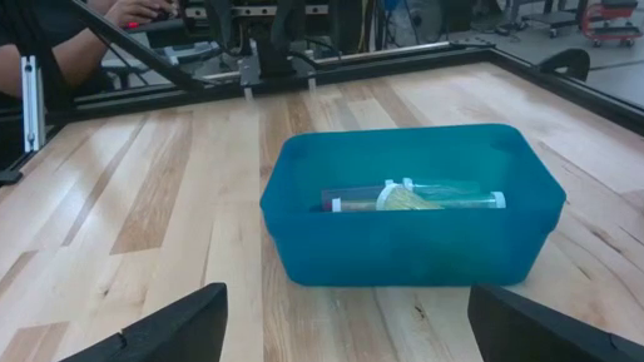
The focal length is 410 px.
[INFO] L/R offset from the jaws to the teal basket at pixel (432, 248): 7 centimeters right
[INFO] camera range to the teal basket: 25 centimeters
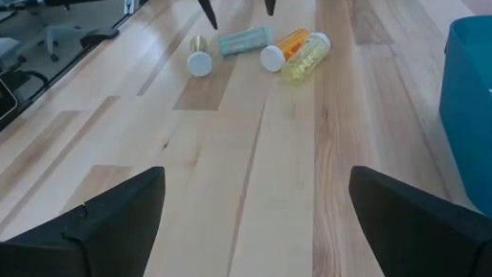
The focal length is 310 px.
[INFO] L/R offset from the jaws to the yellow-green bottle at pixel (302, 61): 6 centimeters right
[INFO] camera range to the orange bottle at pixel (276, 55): 31 centimeters
